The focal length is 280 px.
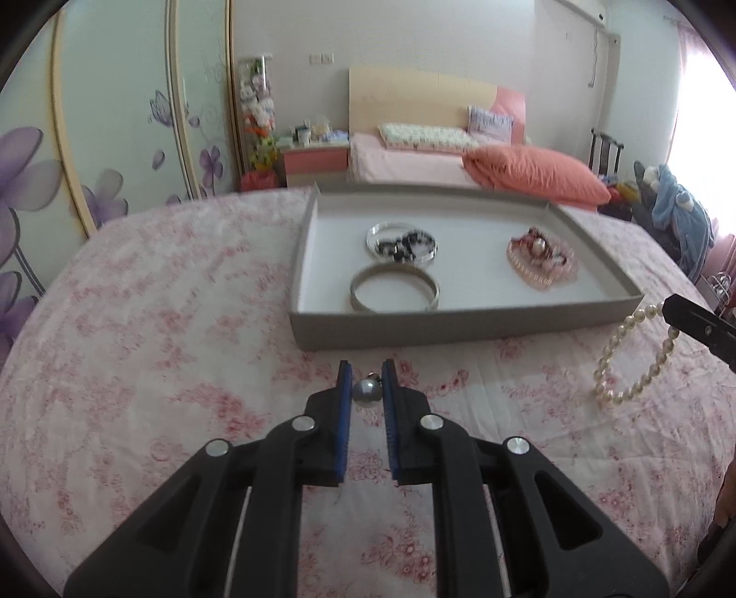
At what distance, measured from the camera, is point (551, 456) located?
0.12 metres

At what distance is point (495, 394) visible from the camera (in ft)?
0.52

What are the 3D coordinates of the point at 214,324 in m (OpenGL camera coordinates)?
(-0.116, -0.018, -0.192)

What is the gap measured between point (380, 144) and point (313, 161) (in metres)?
0.47

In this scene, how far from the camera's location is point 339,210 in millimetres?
312

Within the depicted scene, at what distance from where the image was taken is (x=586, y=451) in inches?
4.72

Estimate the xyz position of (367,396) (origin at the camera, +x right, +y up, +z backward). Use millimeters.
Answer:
(0, -41, -117)

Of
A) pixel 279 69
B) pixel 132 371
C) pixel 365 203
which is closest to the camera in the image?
pixel 132 371

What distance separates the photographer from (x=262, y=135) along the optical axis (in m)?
1.69

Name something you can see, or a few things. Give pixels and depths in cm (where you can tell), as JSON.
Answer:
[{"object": "pearl bracelet", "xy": [637, 352]}, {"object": "floral bedspread", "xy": [161, 322], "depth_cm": 18.9}, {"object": "grey bead", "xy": [366, 391], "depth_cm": 11.8}, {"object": "grey tray", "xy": [460, 318], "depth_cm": 16.5}]

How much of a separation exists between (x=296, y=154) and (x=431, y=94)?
1121mm

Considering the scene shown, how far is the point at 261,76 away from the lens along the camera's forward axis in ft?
4.52

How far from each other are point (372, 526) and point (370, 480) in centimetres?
2.5

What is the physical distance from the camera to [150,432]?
12.4cm

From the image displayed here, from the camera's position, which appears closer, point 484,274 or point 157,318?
point 157,318

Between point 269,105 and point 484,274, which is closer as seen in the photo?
point 484,274

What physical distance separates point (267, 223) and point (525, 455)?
319mm

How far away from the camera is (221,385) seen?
156 millimetres
